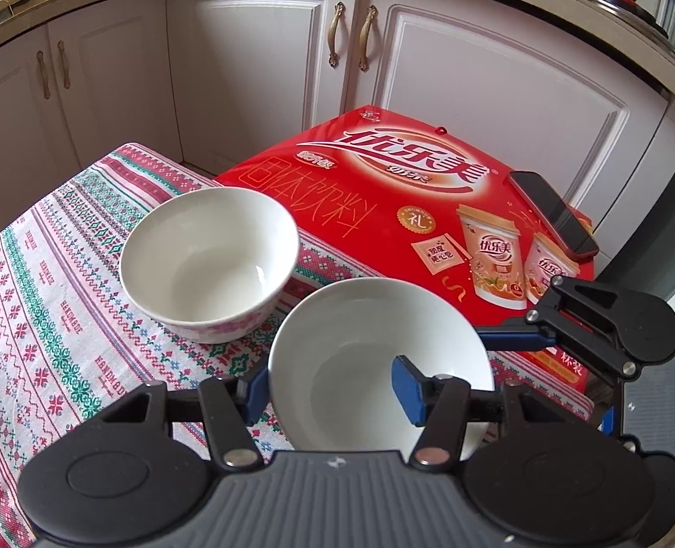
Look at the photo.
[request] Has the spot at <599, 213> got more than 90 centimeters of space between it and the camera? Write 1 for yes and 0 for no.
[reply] 0
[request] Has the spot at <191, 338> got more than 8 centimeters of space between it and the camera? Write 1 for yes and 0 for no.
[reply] 1
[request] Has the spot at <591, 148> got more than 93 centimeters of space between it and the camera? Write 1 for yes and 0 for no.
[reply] 0
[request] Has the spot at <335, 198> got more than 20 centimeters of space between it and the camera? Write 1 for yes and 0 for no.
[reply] 1
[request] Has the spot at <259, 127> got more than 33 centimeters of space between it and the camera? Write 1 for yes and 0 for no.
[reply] 1
